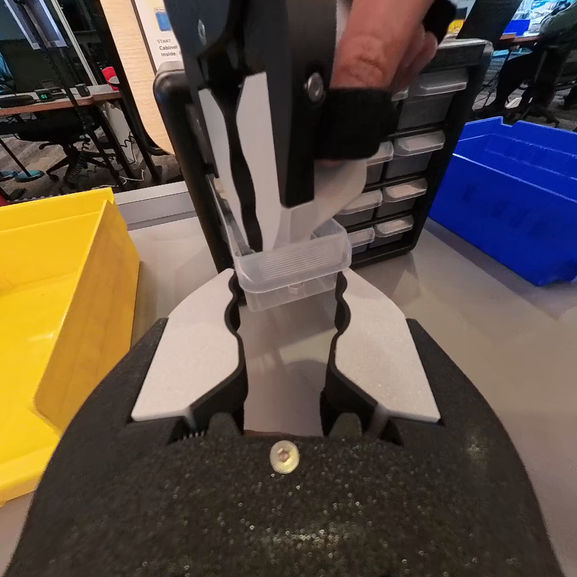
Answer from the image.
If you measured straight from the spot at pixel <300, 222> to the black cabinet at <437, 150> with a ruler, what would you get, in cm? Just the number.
23.9
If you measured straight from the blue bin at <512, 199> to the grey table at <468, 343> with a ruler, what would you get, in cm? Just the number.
18.0
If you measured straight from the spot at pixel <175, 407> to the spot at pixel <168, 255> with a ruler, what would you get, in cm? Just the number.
36.0
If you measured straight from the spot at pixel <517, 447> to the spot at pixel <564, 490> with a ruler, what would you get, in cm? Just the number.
3.0
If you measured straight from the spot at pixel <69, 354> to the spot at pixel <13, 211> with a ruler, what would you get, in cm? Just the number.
25.8
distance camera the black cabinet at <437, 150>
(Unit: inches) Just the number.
9.9
